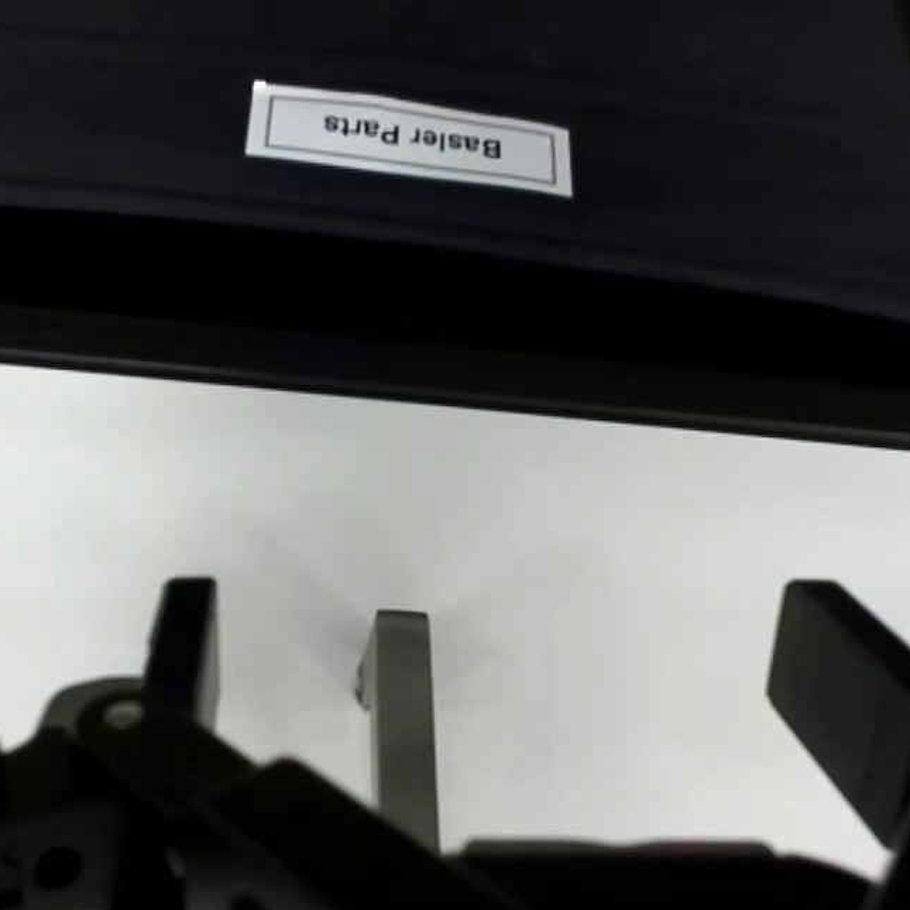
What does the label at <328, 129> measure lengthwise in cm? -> ~9.0cm
